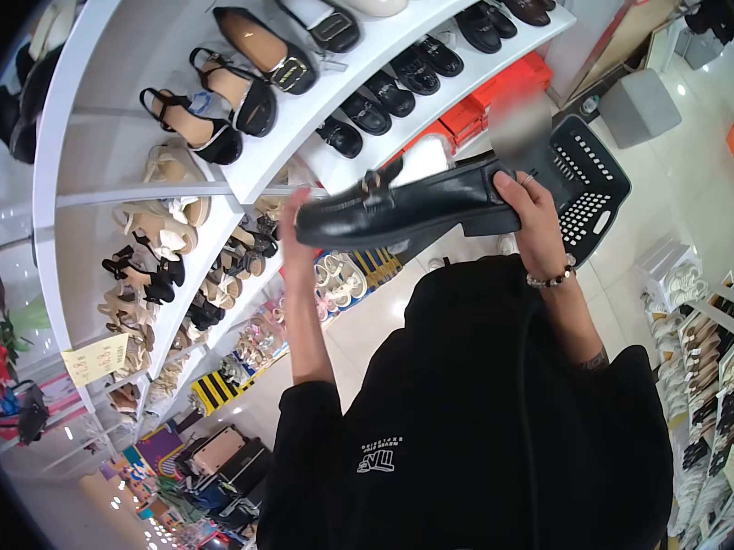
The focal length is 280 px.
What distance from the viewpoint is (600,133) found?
0.95m

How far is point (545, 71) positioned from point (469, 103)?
18.27 inches

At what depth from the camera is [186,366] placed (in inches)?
53.58

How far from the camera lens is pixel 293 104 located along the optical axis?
16.20 inches

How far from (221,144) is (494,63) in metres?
0.72

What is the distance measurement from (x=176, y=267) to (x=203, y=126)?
35.5 centimetres

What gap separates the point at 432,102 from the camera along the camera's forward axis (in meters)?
0.68

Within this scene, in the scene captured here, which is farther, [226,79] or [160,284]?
[160,284]

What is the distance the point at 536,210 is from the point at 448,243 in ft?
4.01

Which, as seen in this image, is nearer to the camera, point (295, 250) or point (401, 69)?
point (295, 250)

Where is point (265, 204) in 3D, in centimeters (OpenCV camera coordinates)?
(-34.5, -23.4, 89.2)

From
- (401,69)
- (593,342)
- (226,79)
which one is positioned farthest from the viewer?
(401,69)

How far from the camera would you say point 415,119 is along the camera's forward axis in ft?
2.34

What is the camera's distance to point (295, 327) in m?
0.41

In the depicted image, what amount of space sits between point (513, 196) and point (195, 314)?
1.25 m

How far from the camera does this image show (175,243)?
0.52 m

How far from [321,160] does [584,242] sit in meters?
0.93

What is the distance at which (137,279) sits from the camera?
63.0cm

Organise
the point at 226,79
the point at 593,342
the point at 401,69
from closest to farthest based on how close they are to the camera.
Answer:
the point at 593,342 → the point at 226,79 → the point at 401,69

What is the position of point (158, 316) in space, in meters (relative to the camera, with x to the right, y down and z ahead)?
(-0.693, 0.137, 0.741)

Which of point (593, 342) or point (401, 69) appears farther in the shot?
point (401, 69)

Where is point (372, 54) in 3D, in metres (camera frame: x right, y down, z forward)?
(0.001, -0.344, 0.343)

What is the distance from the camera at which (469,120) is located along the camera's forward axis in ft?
3.07
